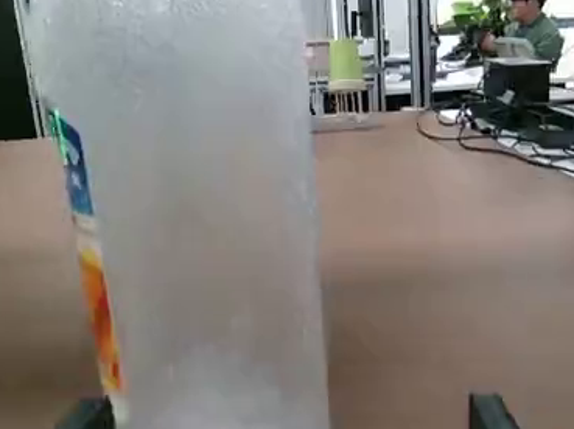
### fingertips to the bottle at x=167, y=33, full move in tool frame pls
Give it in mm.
Left by 35 millimeters / up by 96 millimeters / forward by 16 millimeters

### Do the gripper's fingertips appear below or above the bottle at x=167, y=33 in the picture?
Below

